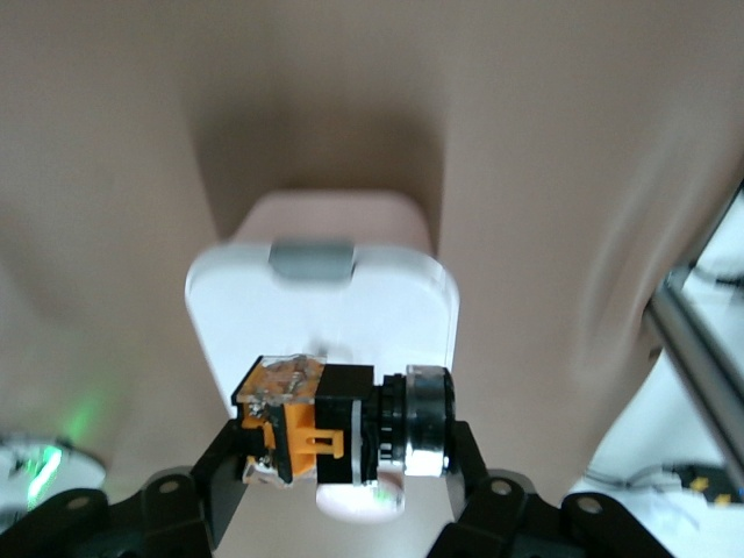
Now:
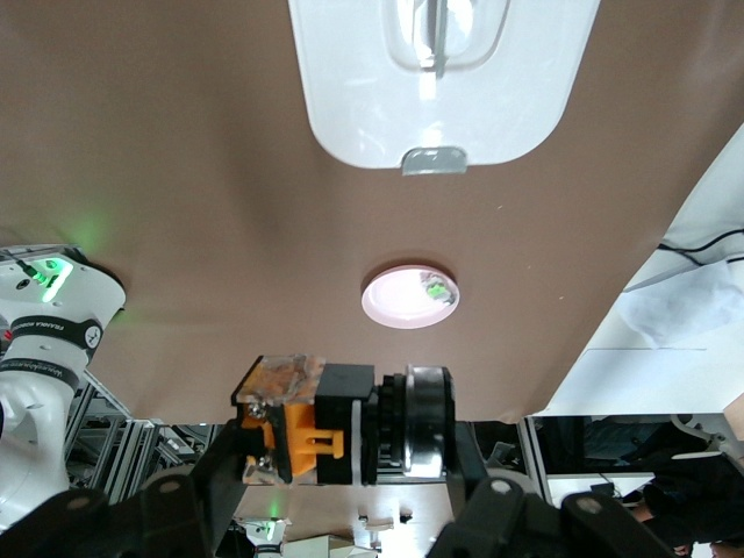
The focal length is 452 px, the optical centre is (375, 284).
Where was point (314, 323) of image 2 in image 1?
[276, 503]
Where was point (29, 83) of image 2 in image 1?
[44, 342]
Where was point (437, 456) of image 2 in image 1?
moved
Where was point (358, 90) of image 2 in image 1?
hidden
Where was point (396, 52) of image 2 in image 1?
hidden
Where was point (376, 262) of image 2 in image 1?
hidden
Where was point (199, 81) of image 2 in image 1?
[174, 349]
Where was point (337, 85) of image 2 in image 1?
hidden
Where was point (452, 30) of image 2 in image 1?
hidden
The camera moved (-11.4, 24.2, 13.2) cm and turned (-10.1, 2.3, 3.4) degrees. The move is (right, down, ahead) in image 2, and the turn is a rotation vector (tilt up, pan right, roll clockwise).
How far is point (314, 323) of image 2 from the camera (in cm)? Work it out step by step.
Same point in image 1: (276, 503)
Lens distortion: small
Without the rotation = (276, 503) rotated by (10.1, -2.3, -3.4) degrees = (274, 418)
Parallax in y = 418 − 323 = 95 px
Pixels from centre = 418 − 284 = 134 px
Depth = (focal length × move down − pixels from centre × move ahead) / parallax = (452 × 24.2 − 134 × 13.2) / 95 = (10938.4 − 1768.8) / 95 = 9169.6 / 95 = 96.5 cm
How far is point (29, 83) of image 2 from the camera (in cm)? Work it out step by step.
Same point in image 1: (44, 342)
Lens distortion: small
Without the rotation = (44, 342) rotated by (10.1, -2.3, -3.4) degrees = (21, 283)
Parallax in y = 283 − 83 = 200 px
Pixels from centre = 283 − 284 = -1 px
Depth = (focal length × move down − pixels from centre × move ahead) / parallax = (452 × 24.2 − (-1) × 13.2) / 200 = (10938.4 − (-13.2)) / 200 = 10951.6 / 200 = 54.8 cm
